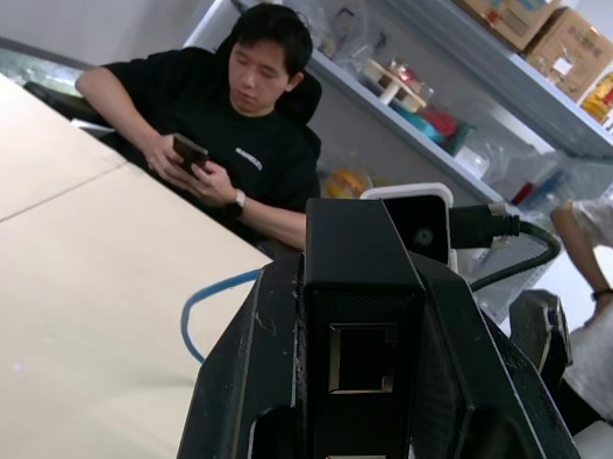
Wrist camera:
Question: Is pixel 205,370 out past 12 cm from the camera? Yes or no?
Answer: No.

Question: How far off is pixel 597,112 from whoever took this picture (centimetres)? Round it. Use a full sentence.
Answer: The scene depth at pixel 597,112 is 156 cm.

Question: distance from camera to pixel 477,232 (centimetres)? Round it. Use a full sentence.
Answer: Pixel 477,232 sits 20 cm from the camera.

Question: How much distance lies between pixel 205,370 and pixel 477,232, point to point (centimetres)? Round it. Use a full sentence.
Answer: A string stretched from pixel 205,370 to pixel 477,232 would measure 16 cm.

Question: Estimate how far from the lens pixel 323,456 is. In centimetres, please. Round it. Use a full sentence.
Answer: The range from the camera to pixel 323,456 is 8 cm.

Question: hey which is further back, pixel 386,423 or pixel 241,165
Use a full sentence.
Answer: Seen from the camera, of pixel 386,423 and pixel 241,165 the further one is pixel 241,165.

